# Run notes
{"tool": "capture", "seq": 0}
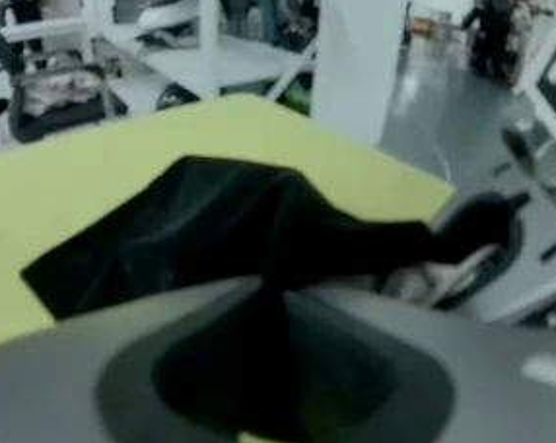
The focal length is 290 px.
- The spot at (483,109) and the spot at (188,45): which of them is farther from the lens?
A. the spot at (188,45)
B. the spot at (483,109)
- B
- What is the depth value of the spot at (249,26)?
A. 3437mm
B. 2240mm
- A
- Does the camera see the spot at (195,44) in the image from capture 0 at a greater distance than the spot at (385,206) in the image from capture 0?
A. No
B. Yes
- B
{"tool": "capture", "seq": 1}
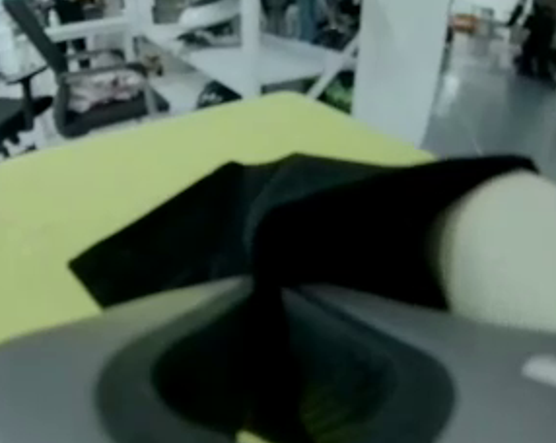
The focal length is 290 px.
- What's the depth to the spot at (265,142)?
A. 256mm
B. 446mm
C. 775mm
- B
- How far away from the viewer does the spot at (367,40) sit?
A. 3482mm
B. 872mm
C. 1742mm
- B
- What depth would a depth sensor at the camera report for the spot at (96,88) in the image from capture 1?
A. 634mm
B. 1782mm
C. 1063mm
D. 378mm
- C
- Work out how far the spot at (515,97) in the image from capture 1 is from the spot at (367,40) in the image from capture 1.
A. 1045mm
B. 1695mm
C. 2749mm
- B
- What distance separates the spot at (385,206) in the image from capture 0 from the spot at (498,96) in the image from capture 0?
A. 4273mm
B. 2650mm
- B
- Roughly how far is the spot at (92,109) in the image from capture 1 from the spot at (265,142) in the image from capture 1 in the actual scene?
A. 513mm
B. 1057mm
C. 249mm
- B
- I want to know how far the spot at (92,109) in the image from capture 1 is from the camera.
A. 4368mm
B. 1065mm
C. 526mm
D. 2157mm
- B
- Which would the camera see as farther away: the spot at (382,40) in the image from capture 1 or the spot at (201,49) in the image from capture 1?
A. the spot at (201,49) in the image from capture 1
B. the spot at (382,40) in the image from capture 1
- A
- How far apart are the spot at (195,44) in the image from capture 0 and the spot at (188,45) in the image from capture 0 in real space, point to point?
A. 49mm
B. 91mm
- A
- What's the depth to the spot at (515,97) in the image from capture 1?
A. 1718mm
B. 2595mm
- A
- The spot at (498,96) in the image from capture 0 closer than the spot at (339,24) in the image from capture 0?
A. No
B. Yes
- A
